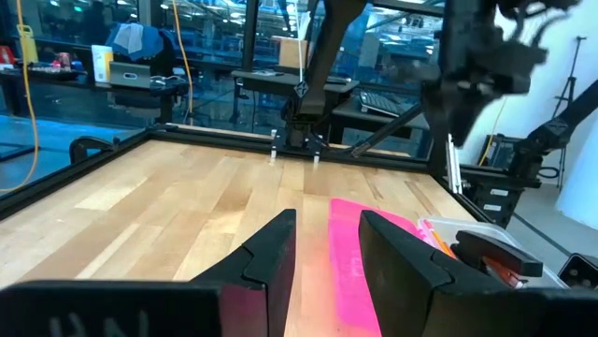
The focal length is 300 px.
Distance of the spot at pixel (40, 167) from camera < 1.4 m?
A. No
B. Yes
A. No
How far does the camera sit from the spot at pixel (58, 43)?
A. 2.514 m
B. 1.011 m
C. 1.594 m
A. 2.514 m
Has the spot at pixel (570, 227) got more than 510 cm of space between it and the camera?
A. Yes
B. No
B. No
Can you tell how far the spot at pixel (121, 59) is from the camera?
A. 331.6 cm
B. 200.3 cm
B. 200.3 cm
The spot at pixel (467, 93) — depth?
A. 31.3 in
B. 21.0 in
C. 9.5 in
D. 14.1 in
D. 14.1 in
